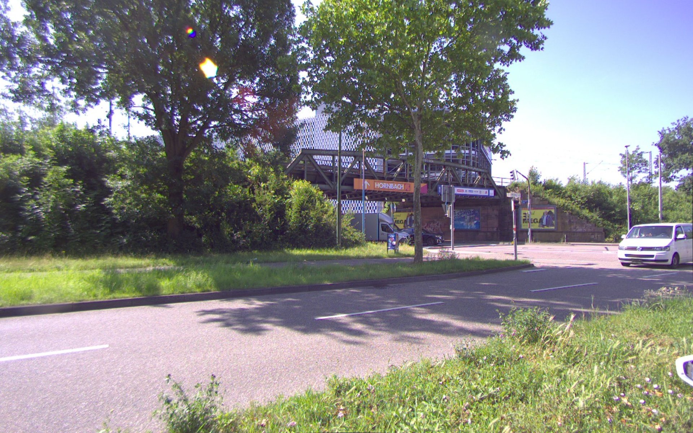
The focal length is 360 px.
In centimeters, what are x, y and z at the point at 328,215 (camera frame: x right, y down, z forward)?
(-142, -21, 2393)

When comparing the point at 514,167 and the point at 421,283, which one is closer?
the point at 421,283

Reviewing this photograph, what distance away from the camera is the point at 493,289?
891cm

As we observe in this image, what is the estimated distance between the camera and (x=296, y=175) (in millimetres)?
33064

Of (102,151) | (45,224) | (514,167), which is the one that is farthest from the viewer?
(514,167)

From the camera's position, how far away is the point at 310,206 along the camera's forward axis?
77.1ft

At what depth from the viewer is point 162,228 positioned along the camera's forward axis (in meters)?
18.9

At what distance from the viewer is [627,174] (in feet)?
160

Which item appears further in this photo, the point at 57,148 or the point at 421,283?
the point at 57,148

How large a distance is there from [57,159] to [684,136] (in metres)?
76.7

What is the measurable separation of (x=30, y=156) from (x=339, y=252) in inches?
697

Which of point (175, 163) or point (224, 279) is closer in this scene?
point (224, 279)

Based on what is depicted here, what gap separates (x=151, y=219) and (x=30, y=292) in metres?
13.4

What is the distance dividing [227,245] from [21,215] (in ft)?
32.2

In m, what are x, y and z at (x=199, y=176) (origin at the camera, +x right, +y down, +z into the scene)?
(-7.93, -2.13, 18.80)

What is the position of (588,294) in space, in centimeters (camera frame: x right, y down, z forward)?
(534, 162, 794)

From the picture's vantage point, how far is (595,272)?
12.4 meters

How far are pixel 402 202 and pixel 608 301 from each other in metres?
42.9

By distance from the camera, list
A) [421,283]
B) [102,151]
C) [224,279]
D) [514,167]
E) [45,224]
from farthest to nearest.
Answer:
[514,167] > [102,151] > [45,224] > [421,283] > [224,279]

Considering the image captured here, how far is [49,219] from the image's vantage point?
16.6 metres

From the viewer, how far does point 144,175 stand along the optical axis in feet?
54.2

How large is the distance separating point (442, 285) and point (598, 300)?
11.5ft

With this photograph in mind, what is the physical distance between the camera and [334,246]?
855 inches
